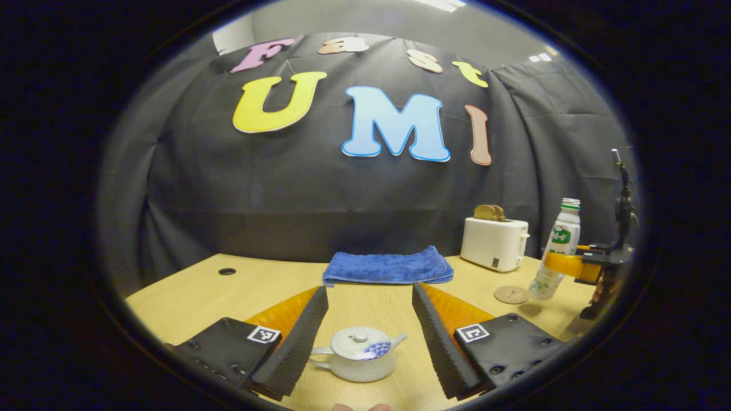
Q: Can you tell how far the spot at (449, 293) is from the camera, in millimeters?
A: 359
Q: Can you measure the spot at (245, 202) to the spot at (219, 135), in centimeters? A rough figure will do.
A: 32
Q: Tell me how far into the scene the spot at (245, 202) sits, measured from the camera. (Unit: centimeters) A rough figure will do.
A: 50
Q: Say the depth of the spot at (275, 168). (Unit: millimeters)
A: 507
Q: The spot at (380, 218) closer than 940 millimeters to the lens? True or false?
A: true
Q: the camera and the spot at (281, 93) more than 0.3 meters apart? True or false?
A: true
